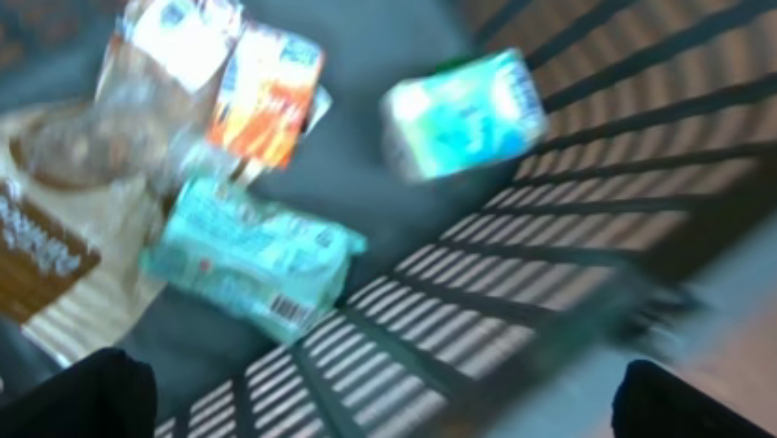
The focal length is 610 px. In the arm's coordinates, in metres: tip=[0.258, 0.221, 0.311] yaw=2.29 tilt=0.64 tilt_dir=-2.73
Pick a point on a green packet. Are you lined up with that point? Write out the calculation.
Green packet: pixel (250, 254)
Spot straight below the gripper: (276, 296)
Offset right in the image ≈ -0.015 m
Offset up in the image ≈ 0.024 m
Image right, in the arm's axes = (cos(yaw), sin(yaw)) = (cos(2.29), sin(2.29)) = (-0.659, 0.752)
Image up, in the arm's axes = (-sin(yaw), cos(yaw)) = (-0.752, -0.659)
Move = offset right * image right + offset up * image up = -0.015 * (-0.659, 0.752) + 0.024 * (-0.752, -0.659) = (-0.008, -0.027) m
Goal = tip + move = (0.258, 0.221) + (-0.008, -0.027) = (0.250, 0.194) m
Length of the move = sqrt((-0.008)^2 + (-0.027)^2) = 0.028 m
Lined up (within 0.02 m)? 0.028 >= 0.02, so no
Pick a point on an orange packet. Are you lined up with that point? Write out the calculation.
Orange packet: pixel (274, 66)
Spot straight below the gripper: (276, 296)
Offset right in the image ≈ -0.006 m
Offset up in the image ≈ 0.129 m
Image right, in the arm's axes = (cos(yaw), sin(yaw)) = (cos(2.29), sin(2.29)) = (-0.659, 0.752)
Image up, in the arm's axes = (-sin(yaw), cos(yaw)) = (-0.752, -0.659)
Move = offset right * image right + offset up * image up = -0.006 * (-0.659, 0.752) + 0.129 * (-0.752, -0.659) = (-0.093, -0.090) m
Goal = tip + move = (0.258, 0.221) + (-0.093, -0.090) = (0.165, 0.131) m
Length of the move = sqrt((-0.093)^2 + (-0.090)^2) = 0.129 m
Lined up (within 0.02 m)? 0.129 >= 0.02, so no
